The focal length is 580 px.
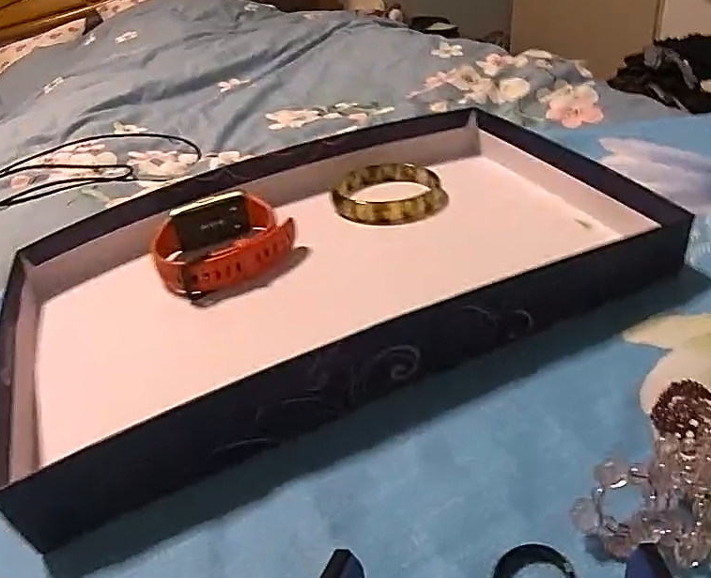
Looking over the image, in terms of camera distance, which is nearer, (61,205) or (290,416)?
(290,416)

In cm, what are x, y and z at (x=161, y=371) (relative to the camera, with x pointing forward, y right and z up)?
(22.6, -8.0, -3.0)

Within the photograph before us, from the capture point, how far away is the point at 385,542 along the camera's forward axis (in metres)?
0.149

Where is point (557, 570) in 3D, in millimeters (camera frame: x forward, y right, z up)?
(133, 52, -74)

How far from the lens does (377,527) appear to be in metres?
0.154

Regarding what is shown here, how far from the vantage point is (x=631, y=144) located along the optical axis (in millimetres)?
392

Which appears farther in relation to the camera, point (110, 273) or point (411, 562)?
point (110, 273)

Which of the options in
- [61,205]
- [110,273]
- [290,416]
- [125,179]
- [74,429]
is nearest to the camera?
[290,416]

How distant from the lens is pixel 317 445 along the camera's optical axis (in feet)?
0.602

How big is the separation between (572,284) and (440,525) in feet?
0.358

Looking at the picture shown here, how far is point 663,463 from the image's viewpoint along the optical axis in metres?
0.135

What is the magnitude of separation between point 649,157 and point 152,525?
37.7cm

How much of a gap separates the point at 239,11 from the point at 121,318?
1822mm

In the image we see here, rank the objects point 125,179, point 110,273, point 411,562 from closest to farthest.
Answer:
point 411,562, point 110,273, point 125,179

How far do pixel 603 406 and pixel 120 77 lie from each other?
1257 millimetres

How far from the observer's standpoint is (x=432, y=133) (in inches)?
14.38

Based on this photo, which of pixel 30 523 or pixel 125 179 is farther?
pixel 125 179

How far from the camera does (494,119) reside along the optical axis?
0.357 m

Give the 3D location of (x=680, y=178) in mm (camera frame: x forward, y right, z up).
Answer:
(336, 207, 83)

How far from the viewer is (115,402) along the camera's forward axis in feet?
0.704

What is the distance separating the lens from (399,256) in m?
0.274

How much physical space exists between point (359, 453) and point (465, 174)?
22.1cm

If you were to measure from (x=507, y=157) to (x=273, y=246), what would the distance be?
0.165 m
